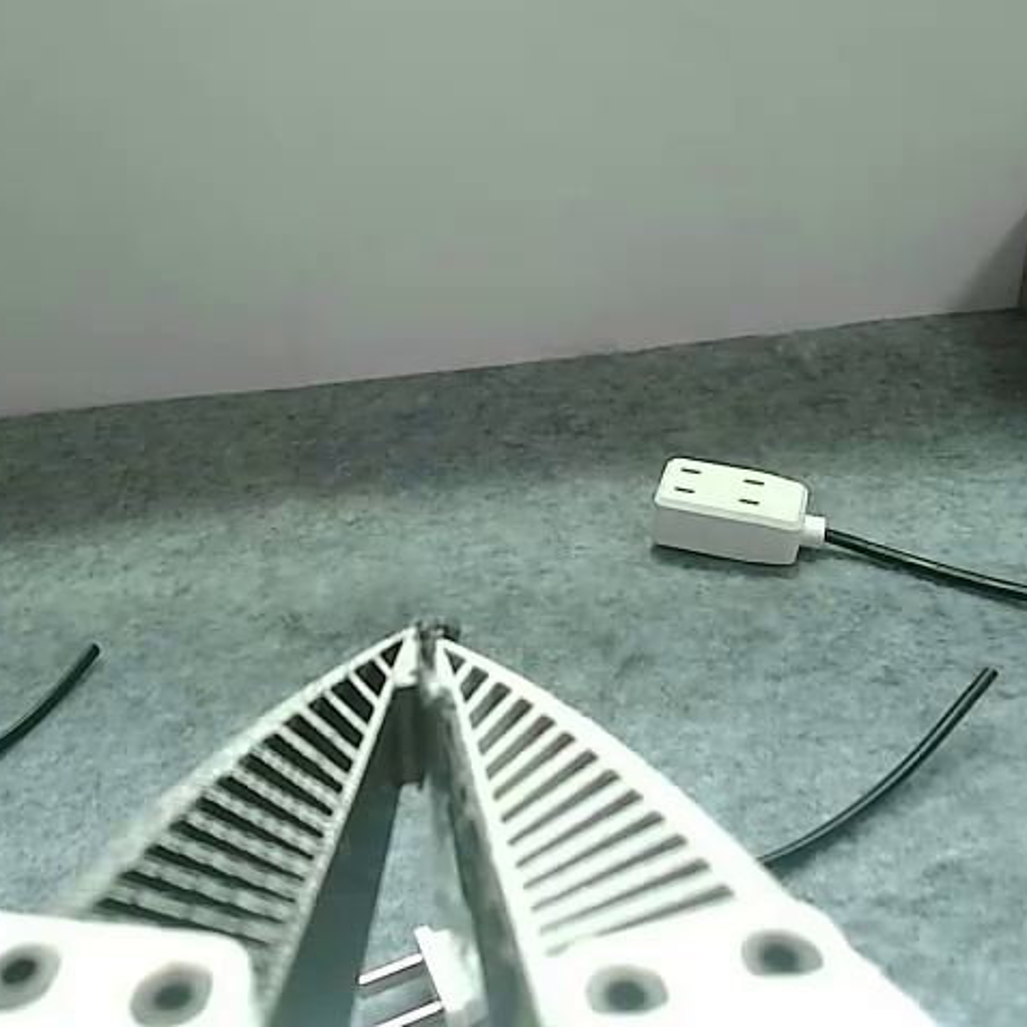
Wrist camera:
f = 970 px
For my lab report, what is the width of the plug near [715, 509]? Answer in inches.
~1.3 in
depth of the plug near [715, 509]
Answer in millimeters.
~323 mm
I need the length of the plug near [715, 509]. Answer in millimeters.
~57 mm
